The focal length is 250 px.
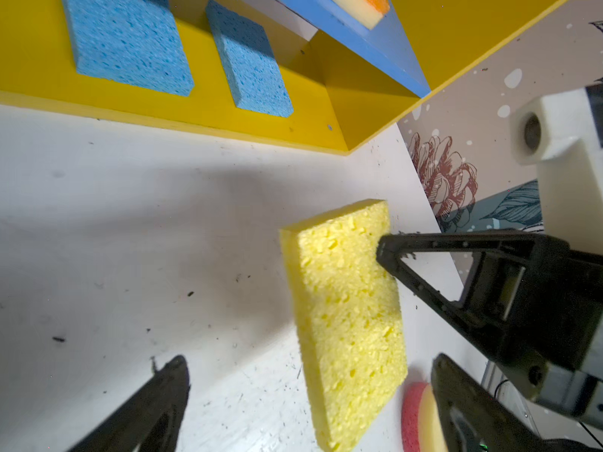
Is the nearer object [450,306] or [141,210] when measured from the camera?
[450,306]

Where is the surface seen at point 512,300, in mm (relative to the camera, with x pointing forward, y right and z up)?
(127, 108, -35)

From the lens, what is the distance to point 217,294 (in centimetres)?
20.5

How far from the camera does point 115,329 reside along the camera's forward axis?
6.24 inches

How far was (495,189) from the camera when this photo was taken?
565mm

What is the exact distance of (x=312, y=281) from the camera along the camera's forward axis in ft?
0.424

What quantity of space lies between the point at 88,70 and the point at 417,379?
1.492ft

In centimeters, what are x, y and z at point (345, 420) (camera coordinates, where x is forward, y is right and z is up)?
(14.2, 2.5, -10.1)

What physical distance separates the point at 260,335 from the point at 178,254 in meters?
0.091

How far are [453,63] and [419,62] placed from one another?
41 millimetres

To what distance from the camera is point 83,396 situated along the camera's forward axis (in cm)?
14.1

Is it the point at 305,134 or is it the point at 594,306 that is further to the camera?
the point at 305,134

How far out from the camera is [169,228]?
19.7 centimetres

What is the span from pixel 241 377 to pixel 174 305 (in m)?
0.072

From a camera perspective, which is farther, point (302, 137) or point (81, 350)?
point (302, 137)

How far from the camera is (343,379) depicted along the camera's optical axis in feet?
0.464

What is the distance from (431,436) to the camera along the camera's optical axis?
0.274 metres
